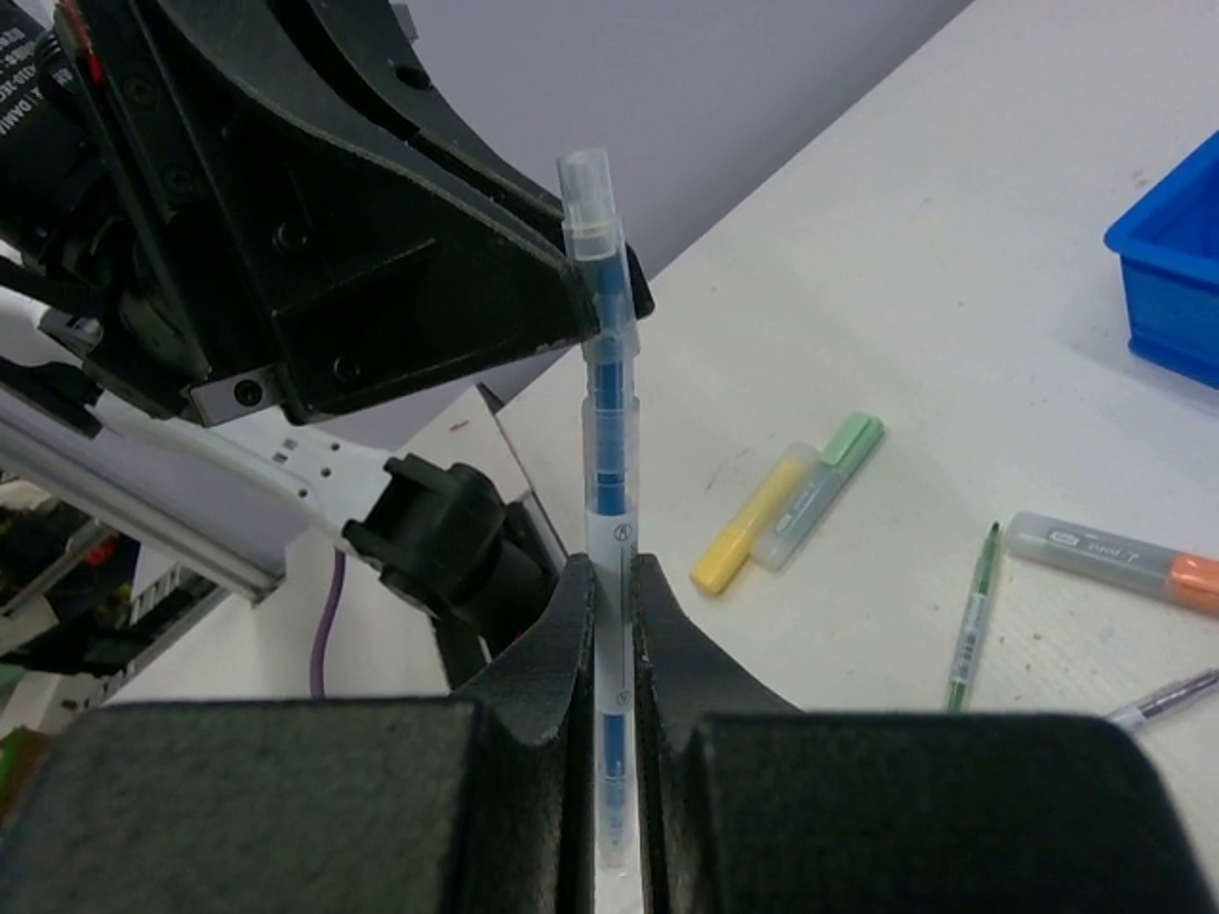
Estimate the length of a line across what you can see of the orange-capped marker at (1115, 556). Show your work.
Real size ≈ 2.5 cm
Edge pixels: (1108, 586), (1120, 536)
Size in the image = √((1120 - 1108)² + (586 - 536)²) = 51 px
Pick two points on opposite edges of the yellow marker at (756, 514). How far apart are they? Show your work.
Real size ≈ 11.2 cm
Edge pixels: (699, 591), (802, 454)
Size in the image = √((802 - 699)² + (591 - 454)²) = 171 px
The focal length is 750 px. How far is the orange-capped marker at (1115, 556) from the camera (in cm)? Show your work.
Depth = focal length × real size / size in the image = 750 × 2.5 / 51 = 36.8 cm
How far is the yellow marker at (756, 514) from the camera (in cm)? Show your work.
Depth = focal length × real size / size in the image = 750 × 11.2 / 171 = 49.1 cm
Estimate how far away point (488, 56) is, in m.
0.608
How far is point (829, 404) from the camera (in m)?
0.514
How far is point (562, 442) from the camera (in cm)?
65.2
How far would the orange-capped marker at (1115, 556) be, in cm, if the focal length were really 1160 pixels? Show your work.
Depth = focal length × real size / size in the image = 1160 × 2.5 / 51 = 56.9 cm
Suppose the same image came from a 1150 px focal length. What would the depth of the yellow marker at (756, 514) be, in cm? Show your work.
Depth = focal length × real size / size in the image = 1150 × 11.2 / 171 = 75.3 cm
